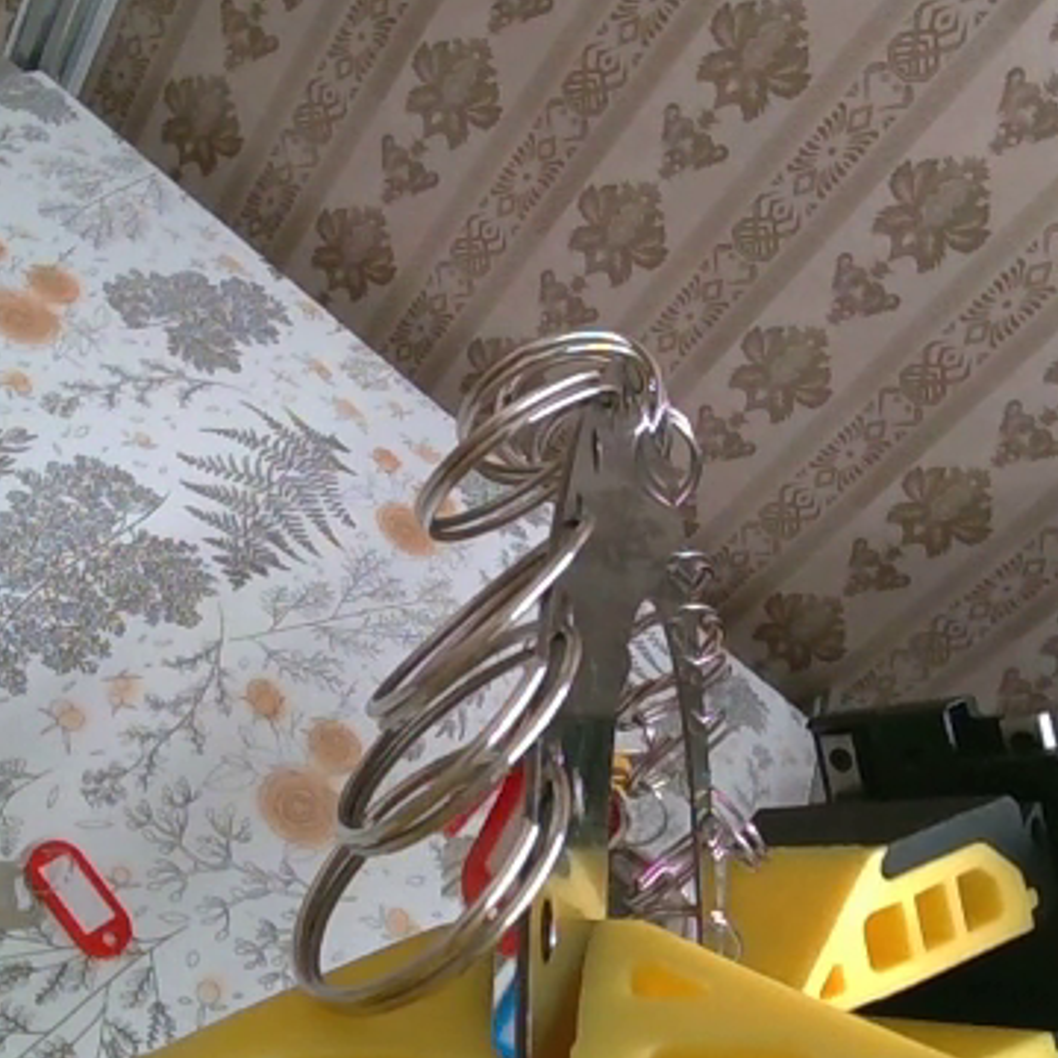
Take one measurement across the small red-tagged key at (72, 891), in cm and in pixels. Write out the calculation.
Actual span: about 4.9 cm
Opposite edges: (36, 847), (122, 952)
Apparent span = sqrt((122 - 36)^2 + (952 - 847)^2) = 136 px
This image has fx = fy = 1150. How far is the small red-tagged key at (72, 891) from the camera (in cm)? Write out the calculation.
Distance = focal length * actual span / apparent span = 1150 * 4.9 / 136 = 41.4 cm
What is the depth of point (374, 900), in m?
0.49
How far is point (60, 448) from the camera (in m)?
0.56
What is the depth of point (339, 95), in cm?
77.3
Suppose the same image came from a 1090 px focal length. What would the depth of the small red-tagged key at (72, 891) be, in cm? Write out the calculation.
Distance = focal length * actual span / apparent span = 1090 * 4.9 / 136 = 39.3 cm
